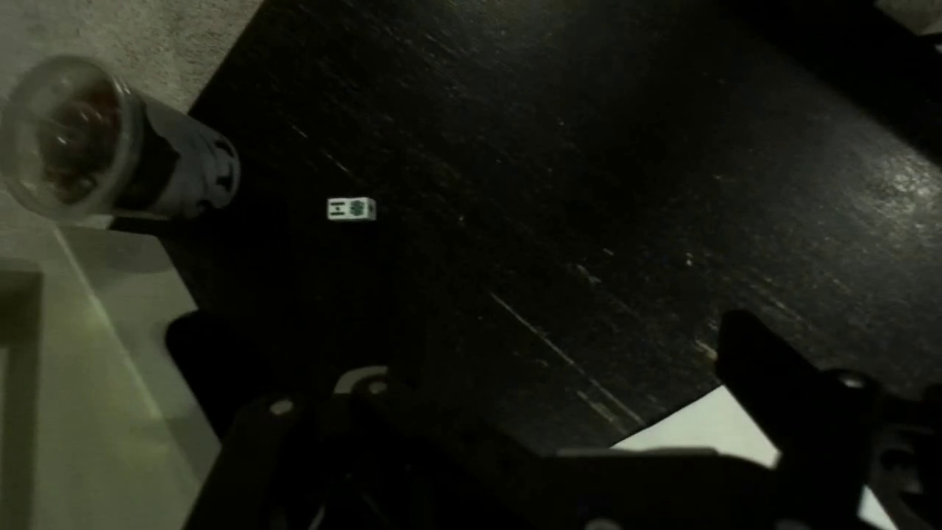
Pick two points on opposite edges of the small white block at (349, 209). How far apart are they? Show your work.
Physical span ~ 3.8 cm
Edge pixels: (326, 210), (376, 209)
Span in pixels = sqrt((376 - 326)**2 + (210 - 209)**2) = 50 px
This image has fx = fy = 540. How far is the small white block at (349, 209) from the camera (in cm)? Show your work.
Distance = focal length * physical span / span in pixels = 540 * 3.8 / 50 = 41.0 cm
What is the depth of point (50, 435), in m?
0.365
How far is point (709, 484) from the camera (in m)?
0.089
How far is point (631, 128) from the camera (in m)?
0.363
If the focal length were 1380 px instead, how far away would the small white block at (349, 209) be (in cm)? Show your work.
Distance = focal length * physical span / span in pixels = 1380 * 3.8 / 50 = 104.9 cm
